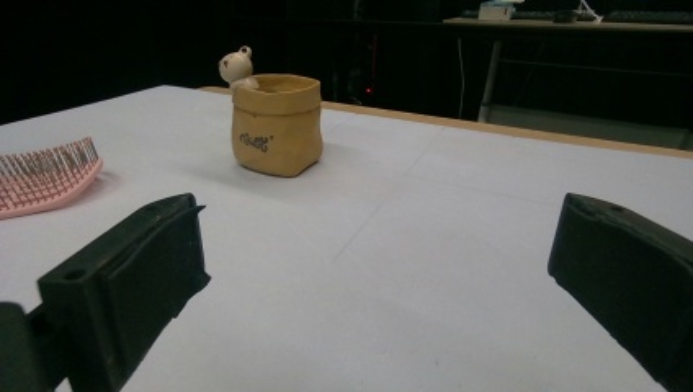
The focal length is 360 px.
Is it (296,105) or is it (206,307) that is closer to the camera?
(206,307)

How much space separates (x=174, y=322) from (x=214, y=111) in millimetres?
380

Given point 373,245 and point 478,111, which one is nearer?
point 373,245

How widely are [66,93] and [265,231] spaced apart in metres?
1.269

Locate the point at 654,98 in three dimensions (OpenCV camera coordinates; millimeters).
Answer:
(1210, -380, 1382)

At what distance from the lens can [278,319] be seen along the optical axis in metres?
0.183

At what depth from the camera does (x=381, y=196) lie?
293 millimetres

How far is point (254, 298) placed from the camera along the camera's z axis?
19.6cm

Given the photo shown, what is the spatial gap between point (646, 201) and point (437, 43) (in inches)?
58.37

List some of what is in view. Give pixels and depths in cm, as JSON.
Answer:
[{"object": "small tan pot", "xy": [277, 124], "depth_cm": 29.8}, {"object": "brush", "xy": [44, 178], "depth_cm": 29.4}]

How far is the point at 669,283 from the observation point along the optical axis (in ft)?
0.201

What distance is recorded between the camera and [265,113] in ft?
0.962

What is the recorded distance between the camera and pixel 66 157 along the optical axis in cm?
30.7

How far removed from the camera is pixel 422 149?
38.0 centimetres

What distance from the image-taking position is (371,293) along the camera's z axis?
0.199 metres

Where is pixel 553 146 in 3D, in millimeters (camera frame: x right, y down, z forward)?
(227, -54, 387)

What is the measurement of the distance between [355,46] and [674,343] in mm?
2153

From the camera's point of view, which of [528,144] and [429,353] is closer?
[429,353]
